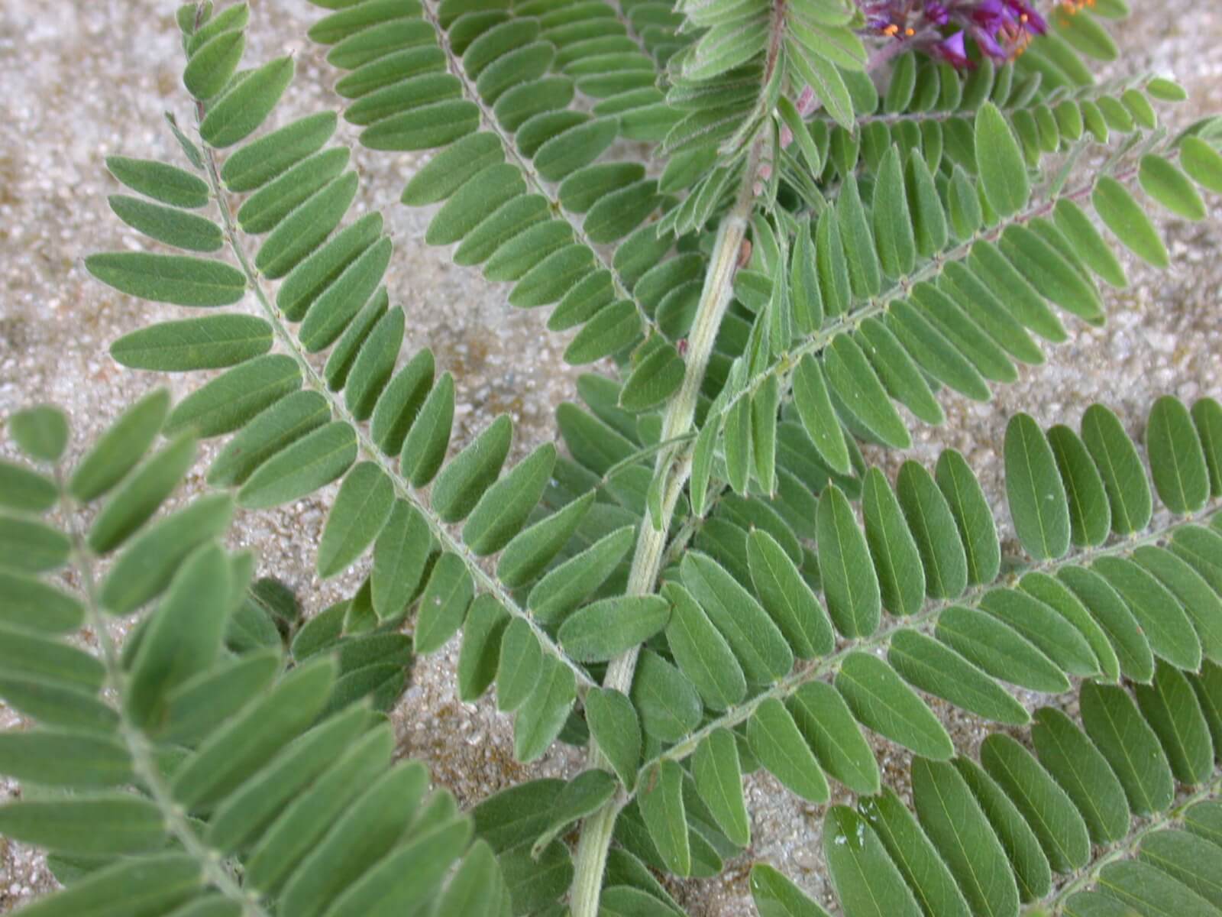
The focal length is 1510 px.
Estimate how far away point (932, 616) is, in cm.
14.3
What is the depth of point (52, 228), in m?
0.183
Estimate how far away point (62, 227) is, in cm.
18.3
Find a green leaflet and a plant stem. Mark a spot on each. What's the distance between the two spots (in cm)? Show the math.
Green leaflet: pixel (181, 635), depth ≈ 10.6 cm
Plant stem: pixel (363, 433), depth ≈ 14.5 cm
Difference in the image plane ≈ 1.6 cm
Depth difference = 14.5 - 10.6 = 3.9 cm
Total distance = √(difference in the image plane² + depth difference²) = √(1.6² + 3.9²) = 4.2 cm
